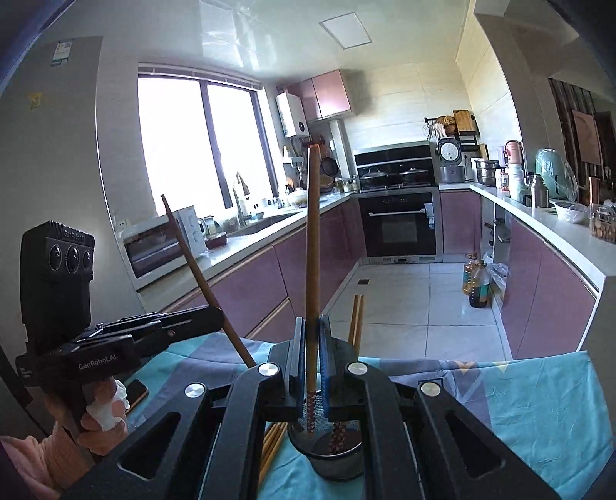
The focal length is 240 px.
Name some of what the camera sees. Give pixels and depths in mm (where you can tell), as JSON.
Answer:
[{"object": "cup", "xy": [337, 462], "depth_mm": 164}, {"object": "lighter brown chopstick", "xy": [313, 246]}, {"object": "phone", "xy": [135, 390], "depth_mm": 360}]

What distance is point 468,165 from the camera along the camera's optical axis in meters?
1.916

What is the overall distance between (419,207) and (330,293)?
3.980 ft

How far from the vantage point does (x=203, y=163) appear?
161.0cm

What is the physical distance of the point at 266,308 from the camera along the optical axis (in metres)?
1.199

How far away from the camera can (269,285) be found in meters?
1.227

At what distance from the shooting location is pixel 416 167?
2205 millimetres

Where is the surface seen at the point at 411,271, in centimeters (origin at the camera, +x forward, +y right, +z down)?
(221.2, 101.4, 5.6)

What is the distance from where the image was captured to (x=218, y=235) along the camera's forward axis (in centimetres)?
124.8

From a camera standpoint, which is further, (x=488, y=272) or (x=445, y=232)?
(x=445, y=232)

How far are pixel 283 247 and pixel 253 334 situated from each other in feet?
1.747

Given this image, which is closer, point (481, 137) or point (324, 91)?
point (481, 137)

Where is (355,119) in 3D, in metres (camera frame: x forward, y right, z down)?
(2.444, 0.562, -1.789)

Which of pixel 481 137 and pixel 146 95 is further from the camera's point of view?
pixel 481 137

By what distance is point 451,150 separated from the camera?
6.449ft

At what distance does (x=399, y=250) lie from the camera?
7.836 ft

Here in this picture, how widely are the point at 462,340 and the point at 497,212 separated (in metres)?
0.885

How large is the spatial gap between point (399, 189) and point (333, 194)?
0.723 meters
